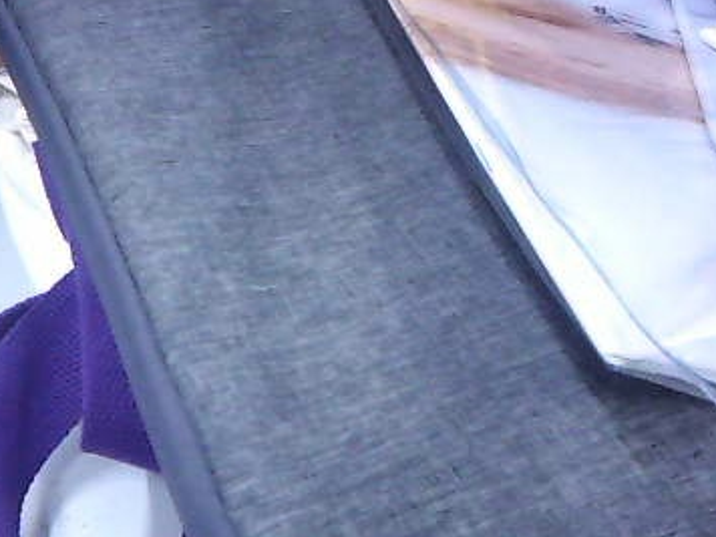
### Is point (566,113) more than 20 in from where the picture was taken? Answer yes or no.
no

### What's the as-the-crow-flies distance from point (497,155) to point (186,123)?
3.5 in

### Is the gap between the camera and point (186,123) smaller than 6 in? Answer yes or no.
no

### Depth of point (399,455) from the viewer?
6.5 in

### Which is closer to where the photo was taken from, point (224,37) or point (475,350)?
point (475,350)

